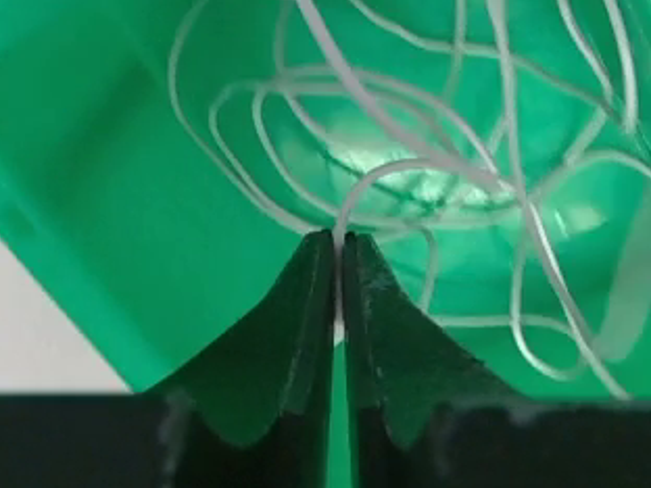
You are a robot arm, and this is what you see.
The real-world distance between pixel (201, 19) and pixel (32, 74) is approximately 0.056m.
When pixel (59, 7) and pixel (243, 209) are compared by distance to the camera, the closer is pixel (59, 7).
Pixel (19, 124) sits 0.142m from the camera.
